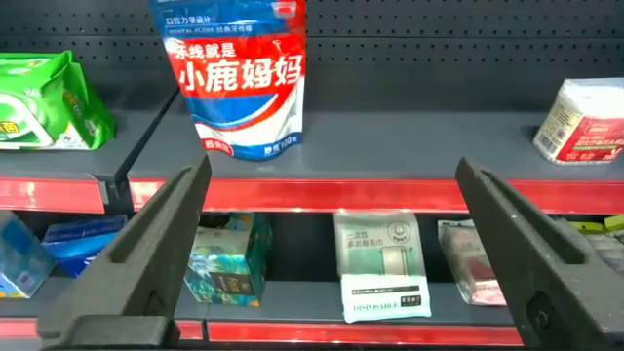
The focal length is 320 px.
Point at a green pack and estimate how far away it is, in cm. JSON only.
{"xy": [44, 97], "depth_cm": 37.2}
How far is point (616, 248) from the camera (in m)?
0.74
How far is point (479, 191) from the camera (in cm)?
11.1
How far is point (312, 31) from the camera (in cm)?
56.6
